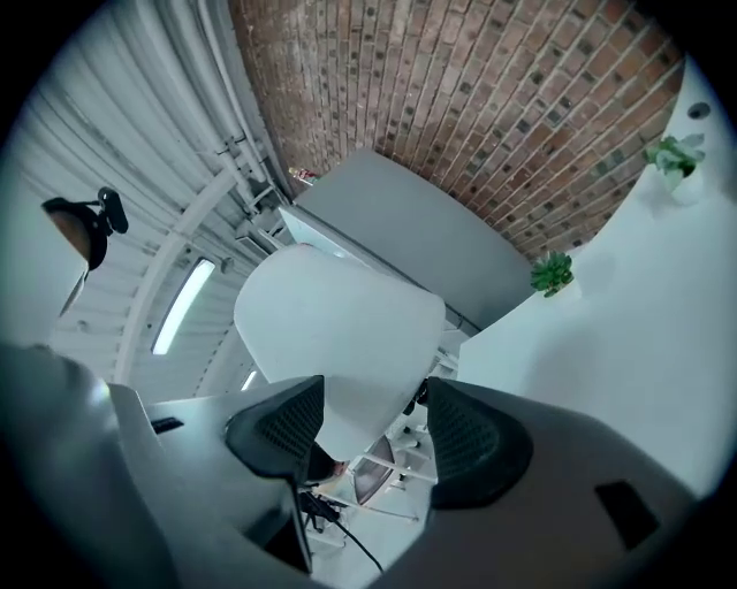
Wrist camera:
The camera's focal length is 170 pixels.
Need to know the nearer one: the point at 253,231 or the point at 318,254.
point at 318,254

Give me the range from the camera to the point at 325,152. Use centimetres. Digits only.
100.6

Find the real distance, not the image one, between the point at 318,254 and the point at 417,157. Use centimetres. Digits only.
87.9

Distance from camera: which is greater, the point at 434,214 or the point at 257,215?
point at 257,215

